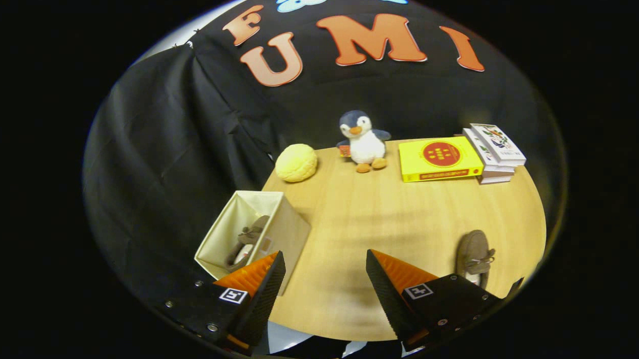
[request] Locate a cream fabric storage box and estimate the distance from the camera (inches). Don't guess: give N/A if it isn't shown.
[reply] (286, 228), 13.5 inches
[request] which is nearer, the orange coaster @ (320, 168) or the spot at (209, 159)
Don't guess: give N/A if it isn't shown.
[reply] N/A
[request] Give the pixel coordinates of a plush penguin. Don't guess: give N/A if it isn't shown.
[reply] (362, 141)
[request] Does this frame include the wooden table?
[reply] yes
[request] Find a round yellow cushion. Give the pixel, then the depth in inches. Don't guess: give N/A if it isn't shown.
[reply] (296, 162), 22.7 inches
